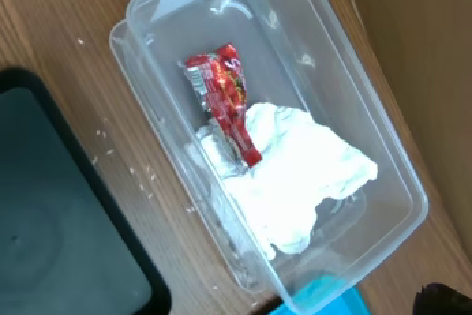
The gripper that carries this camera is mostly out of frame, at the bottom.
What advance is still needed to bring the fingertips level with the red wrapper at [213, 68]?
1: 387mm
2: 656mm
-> 1
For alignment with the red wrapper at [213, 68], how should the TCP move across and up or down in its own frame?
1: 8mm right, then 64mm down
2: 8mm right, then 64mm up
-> 1
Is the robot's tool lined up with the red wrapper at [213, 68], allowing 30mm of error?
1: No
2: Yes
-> 1
